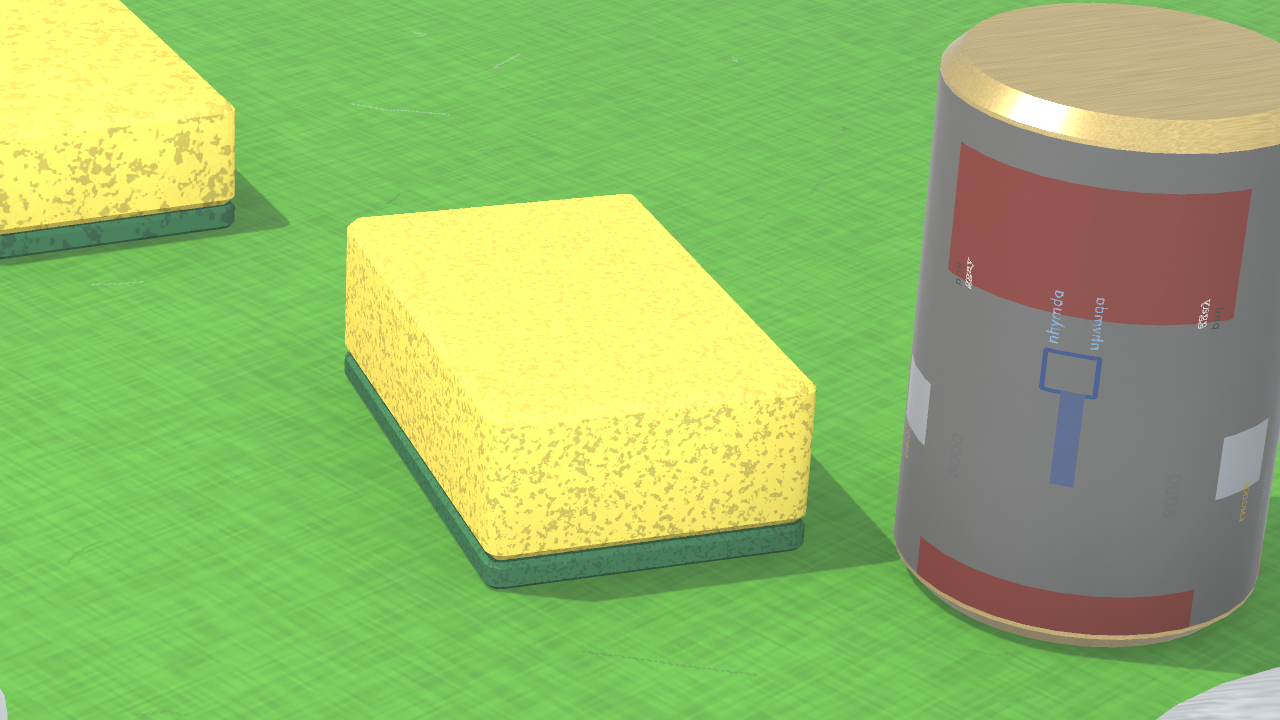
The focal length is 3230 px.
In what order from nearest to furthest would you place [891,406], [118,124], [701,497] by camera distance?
[701,497], [891,406], [118,124]

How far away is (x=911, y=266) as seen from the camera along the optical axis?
801 mm

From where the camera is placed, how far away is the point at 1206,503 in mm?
620

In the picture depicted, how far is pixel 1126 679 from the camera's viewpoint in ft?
2.04

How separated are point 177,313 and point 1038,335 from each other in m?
0.23

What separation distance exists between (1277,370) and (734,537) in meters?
0.11

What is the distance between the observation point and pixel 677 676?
613 millimetres

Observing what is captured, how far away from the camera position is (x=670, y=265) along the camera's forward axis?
697 mm

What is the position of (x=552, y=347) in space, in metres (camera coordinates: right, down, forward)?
(-0.018, -0.003, 0.655)

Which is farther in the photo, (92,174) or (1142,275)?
(92,174)

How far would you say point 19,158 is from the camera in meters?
0.77

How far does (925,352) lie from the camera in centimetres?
63.1

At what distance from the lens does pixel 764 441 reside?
2.123 feet

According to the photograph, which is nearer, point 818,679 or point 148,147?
point 818,679

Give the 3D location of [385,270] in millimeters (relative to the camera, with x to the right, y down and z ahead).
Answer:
(-54, -19, 688)

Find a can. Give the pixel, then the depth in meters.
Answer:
(1096,325), 0.600 meters

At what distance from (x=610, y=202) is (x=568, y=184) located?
11.2 cm
